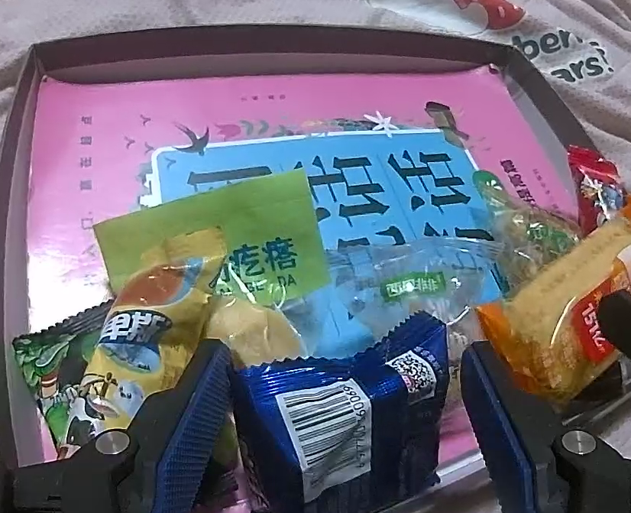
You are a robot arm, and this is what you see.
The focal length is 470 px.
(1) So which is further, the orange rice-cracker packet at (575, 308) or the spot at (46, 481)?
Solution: The orange rice-cracker packet at (575, 308) is deeper.
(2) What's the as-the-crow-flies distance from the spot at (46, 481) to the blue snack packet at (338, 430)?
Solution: They're about 6.7 centimetres apart.
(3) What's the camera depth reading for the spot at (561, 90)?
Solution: Estimated at 29.5 centimetres.
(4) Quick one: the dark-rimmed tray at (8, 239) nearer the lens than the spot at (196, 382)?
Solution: No
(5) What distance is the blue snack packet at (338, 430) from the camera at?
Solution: 10.8 centimetres from the camera.
